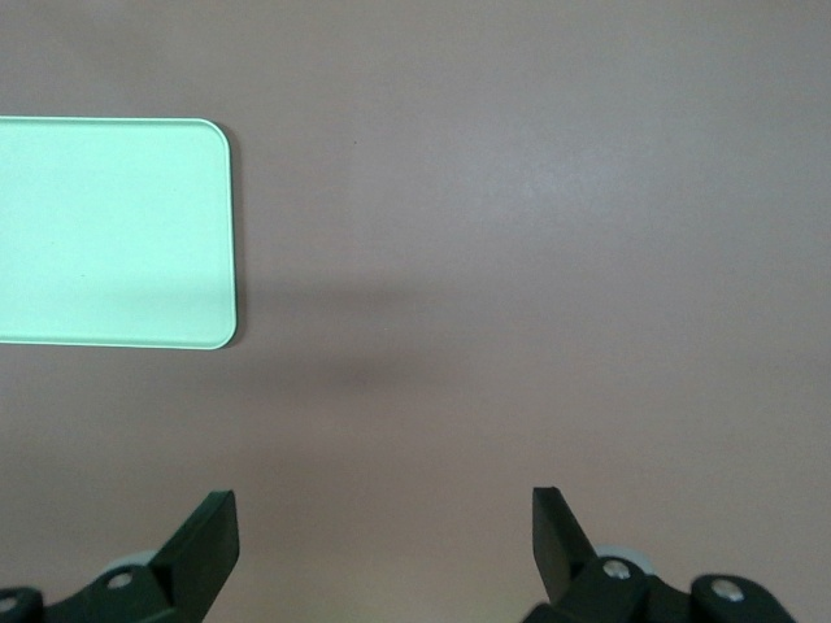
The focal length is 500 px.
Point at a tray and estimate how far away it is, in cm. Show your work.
Position in the image: (117, 230)
Endpoints: (118, 120), (118, 345)
Span in the image = 345 - 120 = 225 px
Physical span: about 26.7 cm
Distance = focal length * physical span / span in the image = 500 * 26.7 / 225 = 59.3 cm
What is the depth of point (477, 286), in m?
0.585
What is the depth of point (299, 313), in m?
0.602
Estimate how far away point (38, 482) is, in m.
0.657
